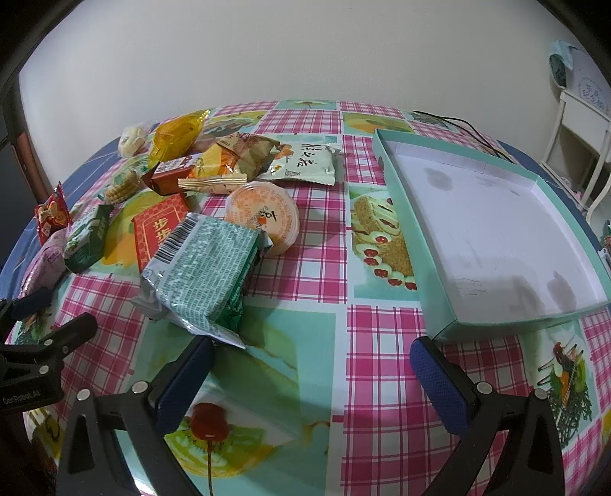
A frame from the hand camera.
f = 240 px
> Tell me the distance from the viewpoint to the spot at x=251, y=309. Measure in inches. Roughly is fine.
5 inches
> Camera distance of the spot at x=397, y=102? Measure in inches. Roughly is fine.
15 inches
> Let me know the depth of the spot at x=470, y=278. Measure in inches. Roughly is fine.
5 inches
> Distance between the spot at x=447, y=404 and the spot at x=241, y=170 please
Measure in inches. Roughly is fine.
8 inches
